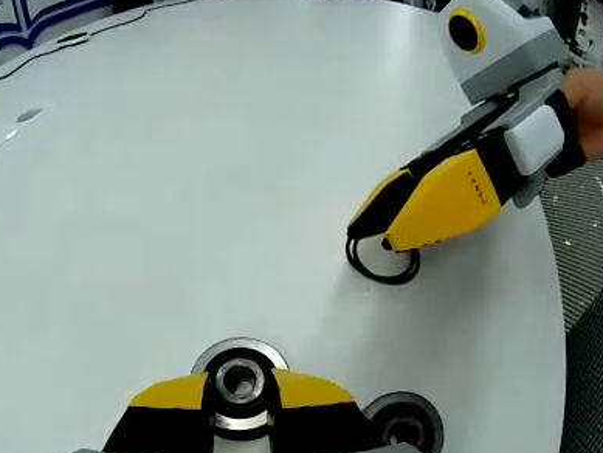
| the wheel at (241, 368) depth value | 123 mm |
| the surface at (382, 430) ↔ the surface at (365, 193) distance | 165 mm |
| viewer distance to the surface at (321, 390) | 97 mm |
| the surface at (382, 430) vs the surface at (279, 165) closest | The surface at (382, 430) |
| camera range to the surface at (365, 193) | 238 mm |
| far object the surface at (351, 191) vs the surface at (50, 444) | The surface at (351, 191) |
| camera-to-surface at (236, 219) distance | 209 mm |
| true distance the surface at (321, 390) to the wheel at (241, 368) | 41 mm |
